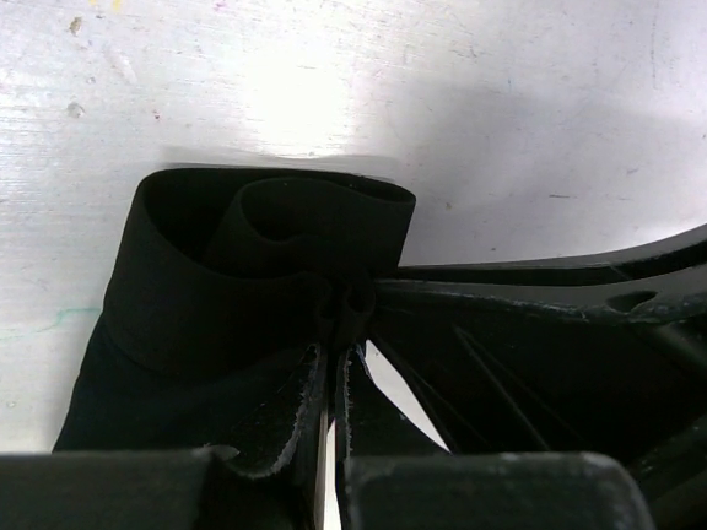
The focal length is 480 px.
Range to the spot at pixel (278, 48) (millimeters)? Answer in JSON.
=> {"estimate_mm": 121}
Checking: how far is the spot at pixel (523, 334) from my camera right now (millimeters)? Answer in JSON.
=> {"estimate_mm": 105}
Estimate the real-world distance between the spot at pixel (465, 238) and the spot at pixel (382, 255). Answer in millimeters. Answer in JSON.
=> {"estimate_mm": 43}
Kindly provide the distance between the spot at pixel (139, 398) and the spot at pixel (278, 48). Answer in millimeters. Answer in JSON.
=> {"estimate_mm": 108}
Estimate depth: the spot at pixel (382, 255). Answer in millimeters. Answer in JSON.
=> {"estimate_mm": 150}
Estimate how far from the lens the spot at pixel (465, 238) is. Answer in millimeters. Answer in JSON.
=> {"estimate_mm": 177}
